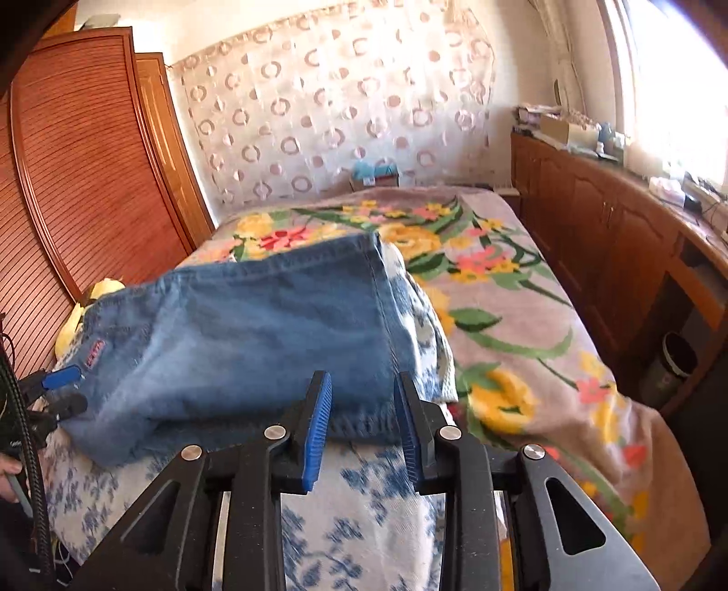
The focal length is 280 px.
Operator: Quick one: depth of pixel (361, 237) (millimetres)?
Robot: 294 millimetres or so.
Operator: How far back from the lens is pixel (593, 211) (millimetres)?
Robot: It's about 853 millimetres away.
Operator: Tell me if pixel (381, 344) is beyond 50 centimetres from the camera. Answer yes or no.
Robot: No
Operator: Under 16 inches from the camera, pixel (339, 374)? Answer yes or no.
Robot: Yes
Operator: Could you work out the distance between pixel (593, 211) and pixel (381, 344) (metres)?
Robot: They're about 1.261 metres apart.
